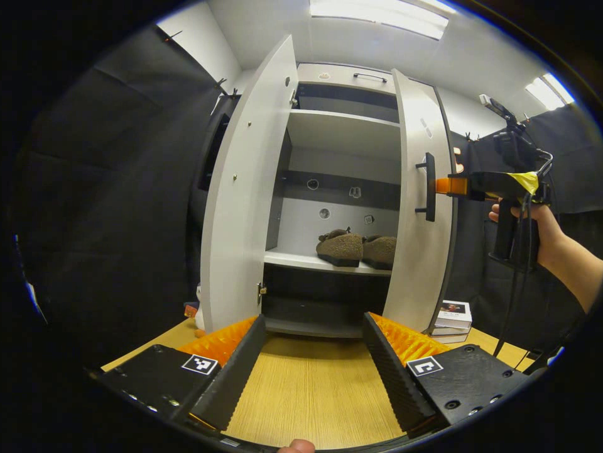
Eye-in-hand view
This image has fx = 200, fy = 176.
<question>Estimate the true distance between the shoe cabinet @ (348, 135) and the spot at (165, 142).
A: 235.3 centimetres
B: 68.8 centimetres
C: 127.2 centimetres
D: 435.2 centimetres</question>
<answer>B</answer>
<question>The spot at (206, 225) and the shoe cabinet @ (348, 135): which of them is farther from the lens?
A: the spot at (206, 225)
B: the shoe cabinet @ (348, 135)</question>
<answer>B</answer>
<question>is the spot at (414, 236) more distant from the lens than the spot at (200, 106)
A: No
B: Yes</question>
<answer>A</answer>
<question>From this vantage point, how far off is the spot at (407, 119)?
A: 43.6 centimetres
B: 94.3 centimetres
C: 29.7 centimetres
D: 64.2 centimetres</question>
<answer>C</answer>
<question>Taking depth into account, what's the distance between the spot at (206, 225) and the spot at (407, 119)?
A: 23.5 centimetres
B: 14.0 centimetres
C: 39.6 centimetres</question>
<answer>C</answer>
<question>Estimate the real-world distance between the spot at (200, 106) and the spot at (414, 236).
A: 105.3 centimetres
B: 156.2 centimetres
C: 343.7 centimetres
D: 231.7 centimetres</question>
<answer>A</answer>
